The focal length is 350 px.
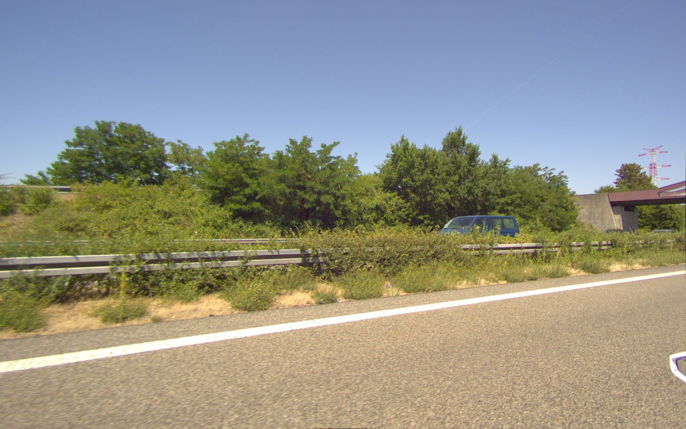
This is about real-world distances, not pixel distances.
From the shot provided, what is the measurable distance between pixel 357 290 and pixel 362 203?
30.5 meters

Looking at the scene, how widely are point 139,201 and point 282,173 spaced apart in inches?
478

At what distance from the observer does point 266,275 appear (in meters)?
7.17

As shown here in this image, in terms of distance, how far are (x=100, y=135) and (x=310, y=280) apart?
41948 millimetres

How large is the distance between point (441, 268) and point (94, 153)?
4555 centimetres

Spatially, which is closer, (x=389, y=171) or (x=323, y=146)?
(x=323, y=146)

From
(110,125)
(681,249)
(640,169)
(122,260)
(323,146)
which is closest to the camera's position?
(122,260)

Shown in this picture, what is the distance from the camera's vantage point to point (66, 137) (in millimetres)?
38097

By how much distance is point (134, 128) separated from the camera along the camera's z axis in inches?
1608

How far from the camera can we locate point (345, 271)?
8.02 metres

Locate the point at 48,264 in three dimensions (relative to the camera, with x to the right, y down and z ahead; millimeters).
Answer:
(-4760, 720, 5629)

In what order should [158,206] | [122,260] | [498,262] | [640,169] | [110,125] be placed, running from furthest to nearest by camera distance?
[640,169], [110,125], [158,206], [498,262], [122,260]

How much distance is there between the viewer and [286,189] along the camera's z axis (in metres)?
30.5

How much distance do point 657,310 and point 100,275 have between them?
9.85m

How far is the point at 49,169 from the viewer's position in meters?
39.7

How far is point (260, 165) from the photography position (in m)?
32.8

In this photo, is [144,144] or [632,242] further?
[144,144]

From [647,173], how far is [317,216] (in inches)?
3226

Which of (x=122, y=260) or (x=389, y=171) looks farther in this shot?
(x=389, y=171)

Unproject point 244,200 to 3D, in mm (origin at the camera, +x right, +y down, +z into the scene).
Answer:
(-9105, -1483, 31781)

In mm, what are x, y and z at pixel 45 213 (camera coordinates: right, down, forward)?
(-22750, -243, 26699)

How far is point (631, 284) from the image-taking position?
8495mm

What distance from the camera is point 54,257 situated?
5.62m
